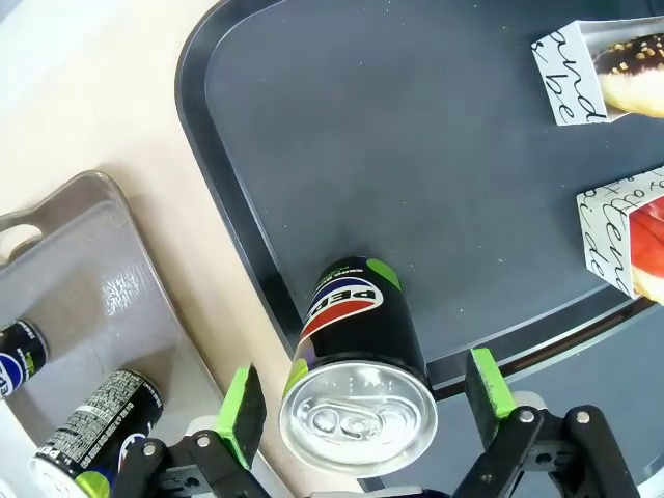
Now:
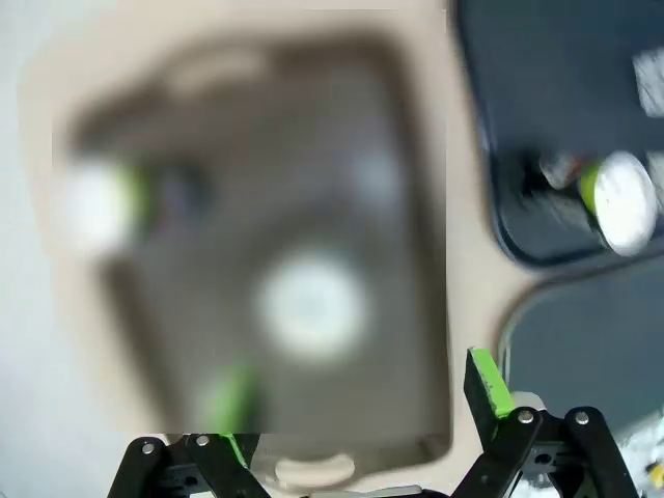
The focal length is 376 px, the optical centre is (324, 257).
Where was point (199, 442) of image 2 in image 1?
on the gripper
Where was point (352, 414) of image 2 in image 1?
out of view
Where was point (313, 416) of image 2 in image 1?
out of view
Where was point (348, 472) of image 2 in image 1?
out of view
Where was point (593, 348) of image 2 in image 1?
hidden
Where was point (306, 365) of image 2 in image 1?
hidden
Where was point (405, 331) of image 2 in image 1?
hidden
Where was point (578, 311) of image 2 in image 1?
hidden
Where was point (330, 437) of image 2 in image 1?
out of view
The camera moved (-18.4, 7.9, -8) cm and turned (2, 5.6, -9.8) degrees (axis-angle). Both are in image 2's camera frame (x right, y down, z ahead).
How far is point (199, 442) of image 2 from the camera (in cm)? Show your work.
In image 1: it moves with the camera, so can't triangulate
Depth by eye ≈ 10.2 cm
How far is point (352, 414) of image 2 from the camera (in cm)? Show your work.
In image 1: out of view, so can't triangulate
Depth by eye ≈ 34.6 cm
